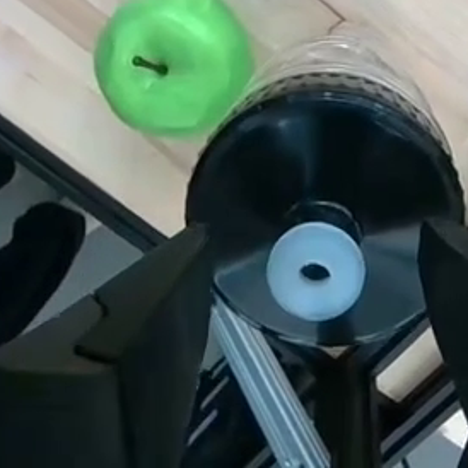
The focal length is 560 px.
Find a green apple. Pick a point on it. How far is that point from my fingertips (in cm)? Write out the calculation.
Where the fingertips would meet: pixel (329, 252), depth: about 10.9 cm
Green apple: pixel (173, 60), depth: about 26.0 cm
Ahead = object depth - fingertip depth = 26.0 - 10.9 = 15.1 cm
Right of the fingertips: about -5.8 cm
Down from the fingertips: about -6.4 cm
Distance = sqrt(ahead^2 + right^2 + down^2) = sqrt(15.1^2 + (-5.8)^2 + (-6.4)^2) = 17.4 cm
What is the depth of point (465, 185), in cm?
33.2
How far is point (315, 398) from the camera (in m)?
0.342
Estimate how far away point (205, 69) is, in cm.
26.2
